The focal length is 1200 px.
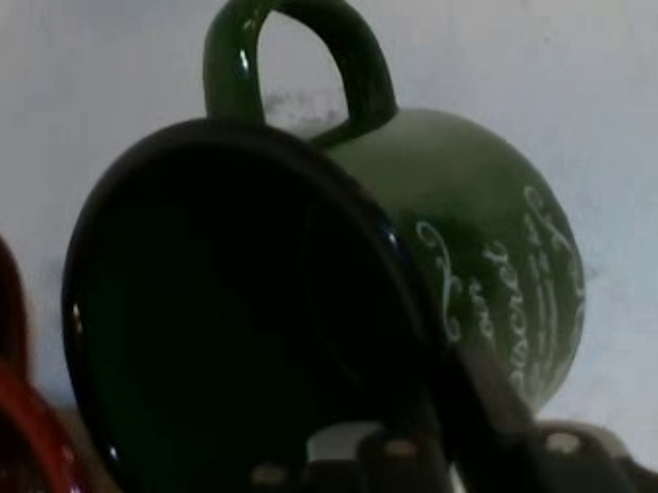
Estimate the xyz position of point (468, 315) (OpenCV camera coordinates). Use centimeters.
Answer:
(2.2, 1.1, 19.8)

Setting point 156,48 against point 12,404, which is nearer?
point 12,404

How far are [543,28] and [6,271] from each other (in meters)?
0.152

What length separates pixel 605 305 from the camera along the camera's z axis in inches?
12.04

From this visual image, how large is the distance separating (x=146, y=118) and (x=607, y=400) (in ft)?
0.457

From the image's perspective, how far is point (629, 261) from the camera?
308 millimetres

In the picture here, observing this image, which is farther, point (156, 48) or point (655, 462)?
point (156, 48)

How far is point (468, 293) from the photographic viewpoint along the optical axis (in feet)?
0.652

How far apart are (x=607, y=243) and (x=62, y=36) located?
156mm

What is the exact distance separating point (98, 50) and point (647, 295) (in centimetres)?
15.8

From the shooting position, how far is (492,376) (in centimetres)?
16.5

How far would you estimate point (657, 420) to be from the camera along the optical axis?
0.300 m

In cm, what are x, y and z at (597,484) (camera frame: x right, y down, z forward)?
(2.8, 2.5, 13.2)

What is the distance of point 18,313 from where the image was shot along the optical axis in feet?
0.958

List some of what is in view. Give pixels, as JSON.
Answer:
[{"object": "green mug", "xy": [492, 235]}]

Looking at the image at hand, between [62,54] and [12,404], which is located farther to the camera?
[62,54]

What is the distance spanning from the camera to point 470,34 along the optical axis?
1.056 ft

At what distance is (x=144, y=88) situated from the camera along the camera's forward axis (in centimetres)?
32.6
